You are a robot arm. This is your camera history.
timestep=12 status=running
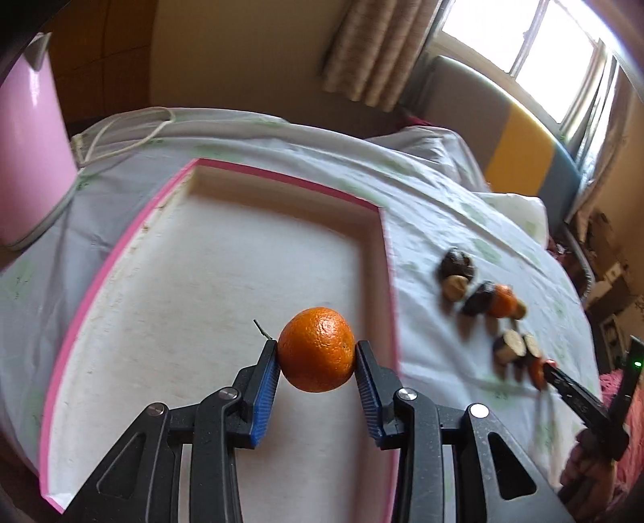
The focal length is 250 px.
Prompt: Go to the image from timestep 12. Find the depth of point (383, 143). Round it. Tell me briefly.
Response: It's about 62 cm away.

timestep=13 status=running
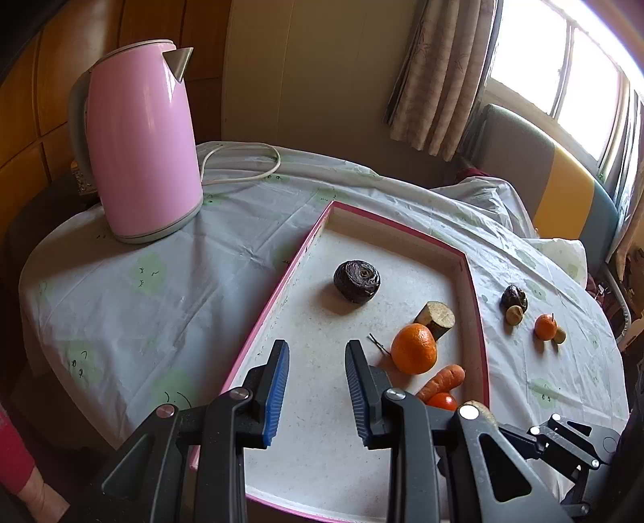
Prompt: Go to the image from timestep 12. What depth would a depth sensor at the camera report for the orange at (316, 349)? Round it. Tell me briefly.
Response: Roughly 10 cm.

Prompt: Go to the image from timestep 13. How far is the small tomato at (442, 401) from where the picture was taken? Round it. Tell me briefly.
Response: Its depth is about 15 cm.

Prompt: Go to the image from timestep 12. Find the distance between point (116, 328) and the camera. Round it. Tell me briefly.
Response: 12 cm.

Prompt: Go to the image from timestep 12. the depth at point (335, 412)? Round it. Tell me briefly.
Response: The camera is 13 cm from point (335, 412).

